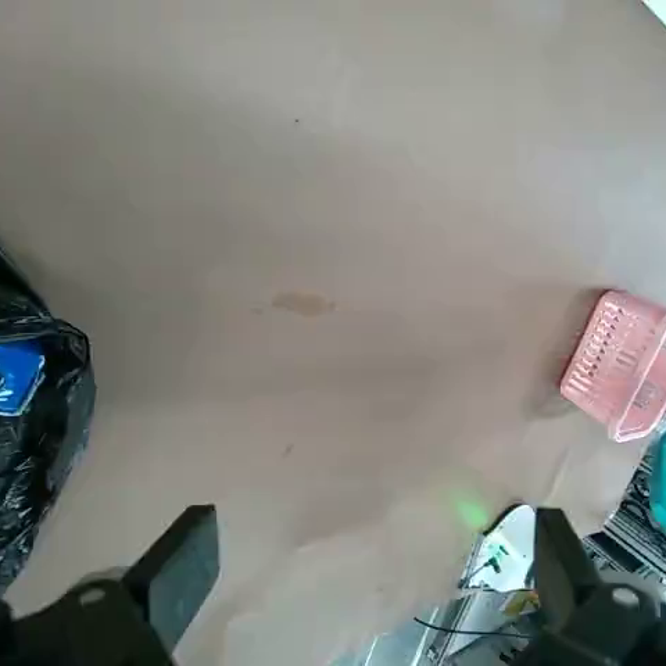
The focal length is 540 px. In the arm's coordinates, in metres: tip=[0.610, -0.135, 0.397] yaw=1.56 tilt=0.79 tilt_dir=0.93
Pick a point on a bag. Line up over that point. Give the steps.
Bag: at (18, 458)
Going straight down, the gripper lands at: (82, 198)
Offset right in the image ≈ -0.113 m
Offset up in the image ≈ -0.197 m
Image right, in the arm's axes = (cos(yaw), sin(yaw)) = (cos(1.56), sin(1.56)) = (0.011, 1.000)
Image up, in the arm's axes = (-sin(yaw), cos(yaw)) = (-1.000, 0.011)
Move = offset right × image right + offset up × image up = -0.113 × (0.011, 1.000) + (-0.197) × (-1.000, 0.011) = (0.196, -0.115) m
Target = tip + move = (0.610, -0.135) + (0.196, -0.115) = (0.806, -0.250) m
Length of the move = √(0.196² + (-0.115)²) = 0.227 m
Lined up already (within 0.02 m)? 0.227 ≥ 0.02, so no
